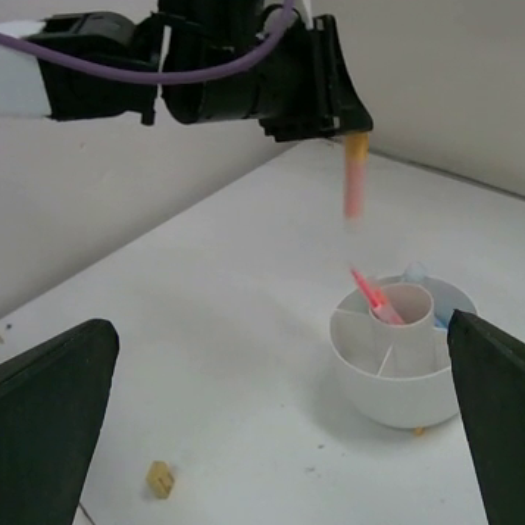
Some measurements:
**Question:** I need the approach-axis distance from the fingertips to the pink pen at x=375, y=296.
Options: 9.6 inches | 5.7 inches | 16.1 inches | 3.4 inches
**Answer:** 9.6 inches

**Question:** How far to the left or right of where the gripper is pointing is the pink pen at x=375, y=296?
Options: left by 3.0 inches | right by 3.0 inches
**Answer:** right by 3.0 inches

